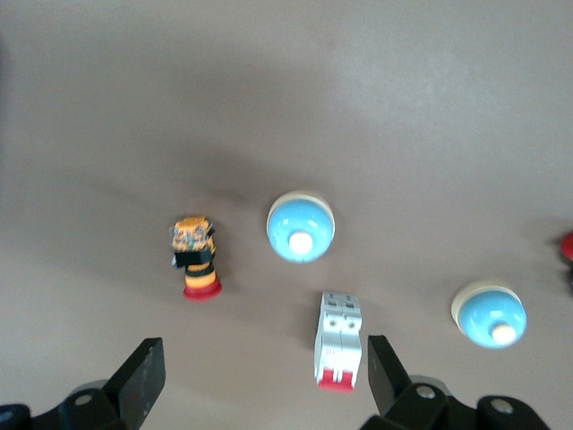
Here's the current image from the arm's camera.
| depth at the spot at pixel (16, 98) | 30.9 cm |
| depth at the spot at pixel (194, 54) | 28.6 cm |
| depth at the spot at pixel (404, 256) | 34.0 cm |
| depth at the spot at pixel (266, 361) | 40.0 cm |
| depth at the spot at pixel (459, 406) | 10.5 cm |
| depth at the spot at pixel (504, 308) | 32.0 cm |
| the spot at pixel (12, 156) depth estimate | 33.0 cm |
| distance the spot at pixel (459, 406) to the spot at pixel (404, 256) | 24.4 cm |
